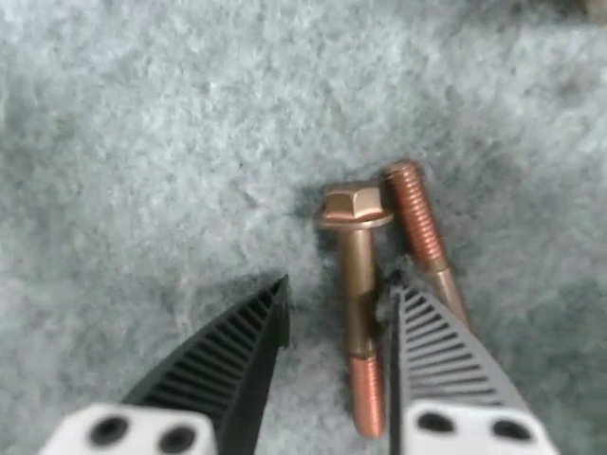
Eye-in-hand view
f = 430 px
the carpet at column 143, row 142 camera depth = 4.8 inches
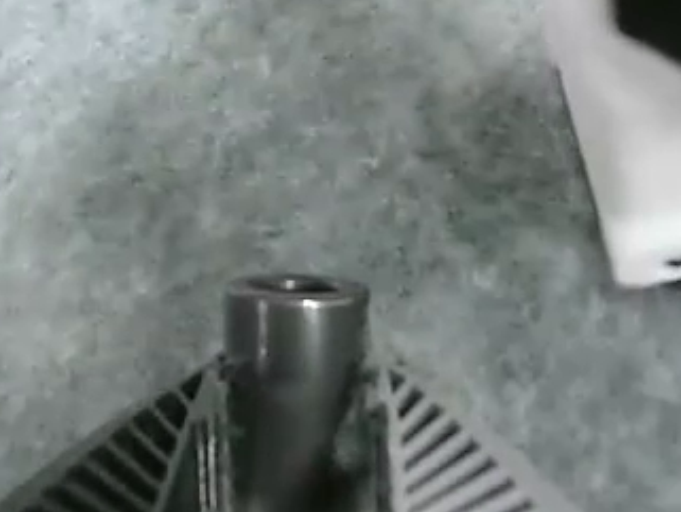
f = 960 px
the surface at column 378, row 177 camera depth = 7.8 inches
